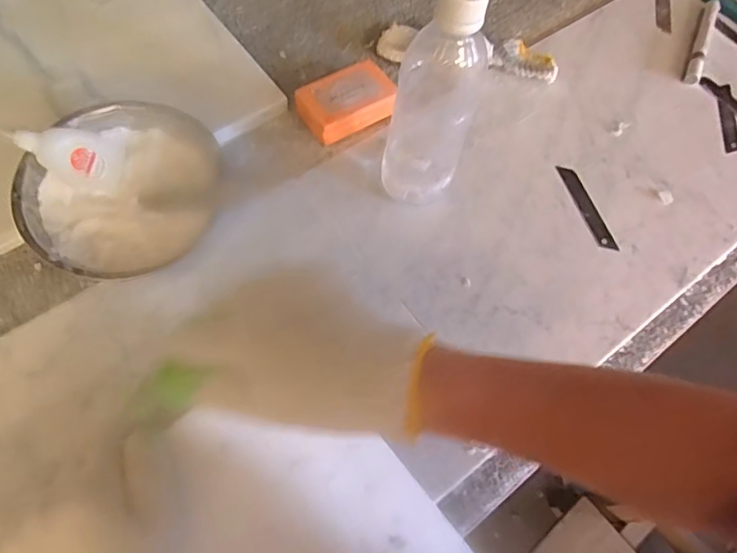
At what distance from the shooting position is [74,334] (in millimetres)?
414

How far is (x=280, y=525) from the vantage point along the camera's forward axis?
0.346 meters

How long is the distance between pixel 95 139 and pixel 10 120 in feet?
0.423

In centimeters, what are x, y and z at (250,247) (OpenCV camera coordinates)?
(-10.5, -2.6, 46.4)

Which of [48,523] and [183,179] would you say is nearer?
[48,523]

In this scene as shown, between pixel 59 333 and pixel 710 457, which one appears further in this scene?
pixel 59 333

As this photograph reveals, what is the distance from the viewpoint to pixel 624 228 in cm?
50.4

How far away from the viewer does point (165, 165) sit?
464 mm

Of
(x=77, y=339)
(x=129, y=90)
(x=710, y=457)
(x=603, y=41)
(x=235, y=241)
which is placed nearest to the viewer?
(x=710, y=457)

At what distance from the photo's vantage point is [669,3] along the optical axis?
0.658 m

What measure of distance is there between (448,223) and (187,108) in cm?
28.7

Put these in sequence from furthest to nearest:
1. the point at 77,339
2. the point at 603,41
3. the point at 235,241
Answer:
1. the point at 603,41
2. the point at 235,241
3. the point at 77,339

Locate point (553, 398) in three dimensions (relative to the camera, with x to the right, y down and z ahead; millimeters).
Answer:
(95, 63, 274)

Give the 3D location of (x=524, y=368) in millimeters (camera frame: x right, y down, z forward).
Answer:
(80, 47, 275)

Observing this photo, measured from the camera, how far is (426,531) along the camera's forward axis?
37.4 centimetres

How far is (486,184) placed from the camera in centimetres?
51.2

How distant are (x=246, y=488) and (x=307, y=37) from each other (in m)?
0.488

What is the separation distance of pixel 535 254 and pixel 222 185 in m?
0.294

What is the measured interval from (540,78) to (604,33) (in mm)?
142

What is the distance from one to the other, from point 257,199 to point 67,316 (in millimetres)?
188

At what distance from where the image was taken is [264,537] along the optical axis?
0.344 m

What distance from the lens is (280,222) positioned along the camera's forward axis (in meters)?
0.479
